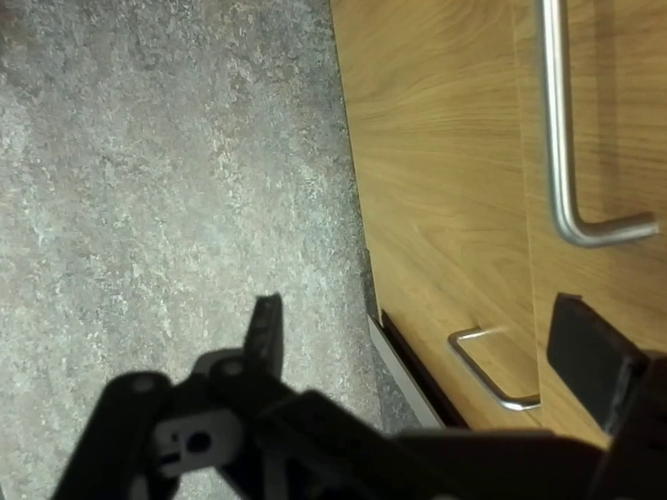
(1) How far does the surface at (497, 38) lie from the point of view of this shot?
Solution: Around 29.8 cm
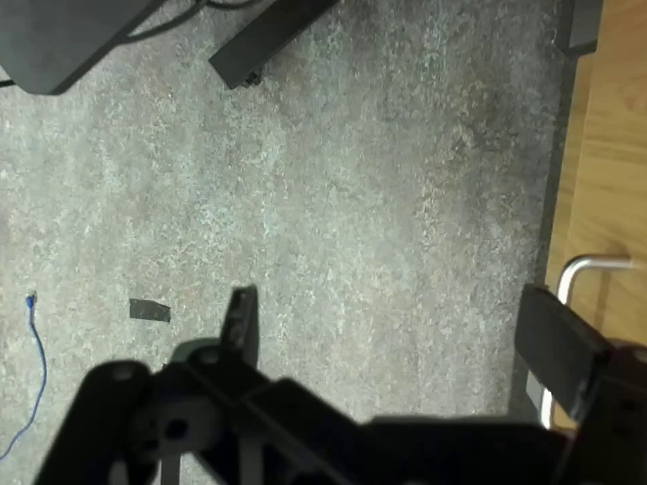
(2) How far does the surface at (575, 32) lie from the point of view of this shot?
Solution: Around 85.5 cm
